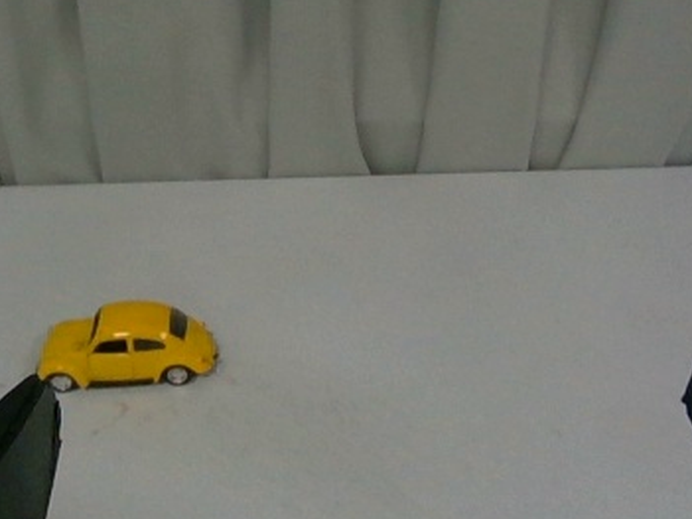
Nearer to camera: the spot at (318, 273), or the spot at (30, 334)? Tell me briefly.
It looks like the spot at (30, 334) is nearer.
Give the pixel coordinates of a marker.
I can't see the marker here.
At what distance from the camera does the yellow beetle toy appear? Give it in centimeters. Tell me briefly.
About 43.7 cm from the camera.
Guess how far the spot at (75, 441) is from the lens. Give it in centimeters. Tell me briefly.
The spot at (75, 441) sits about 42.5 cm away.
